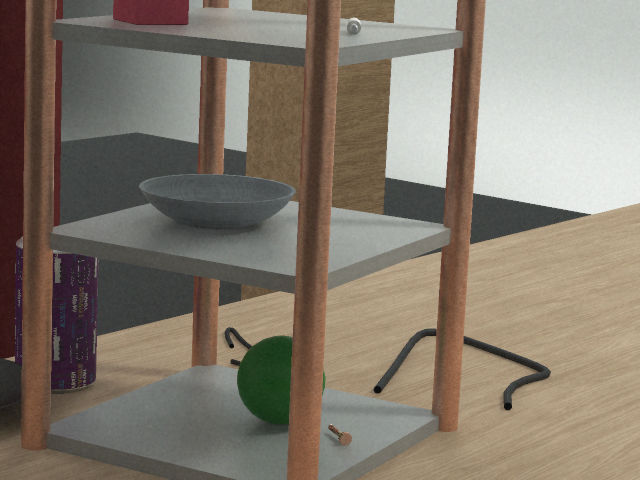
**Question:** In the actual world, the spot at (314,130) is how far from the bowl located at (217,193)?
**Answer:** about 25cm

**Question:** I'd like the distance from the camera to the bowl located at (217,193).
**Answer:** about 133cm

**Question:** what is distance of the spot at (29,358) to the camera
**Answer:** about 124cm

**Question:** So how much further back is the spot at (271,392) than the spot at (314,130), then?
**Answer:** about 17cm

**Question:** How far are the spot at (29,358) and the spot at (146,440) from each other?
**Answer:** about 10cm

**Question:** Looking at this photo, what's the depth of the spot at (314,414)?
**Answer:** about 113cm

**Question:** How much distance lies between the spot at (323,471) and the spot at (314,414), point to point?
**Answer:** about 8cm

